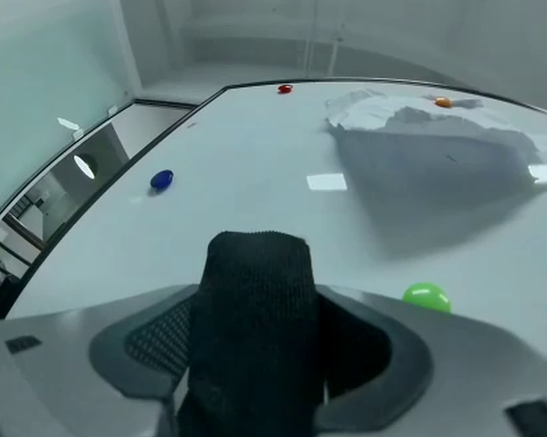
Out of the point at (x=417, y=105) and the point at (x=370, y=142), the one further from the camera is the point at (x=417, y=105).
Out of the point at (x=111, y=186) and the point at (x=159, y=200), the one further from the camera is the point at (x=111, y=186).
Out of the point at (x=107, y=106) and the point at (x=335, y=82), the one further from the camera is the point at (x=107, y=106).
Measured from the camera, the point at (x=433, y=183) is 155 millimeters away.
The distance separating the point at (x=433, y=183) and the point at (x=159, y=200) is roughly 267 millimeters.
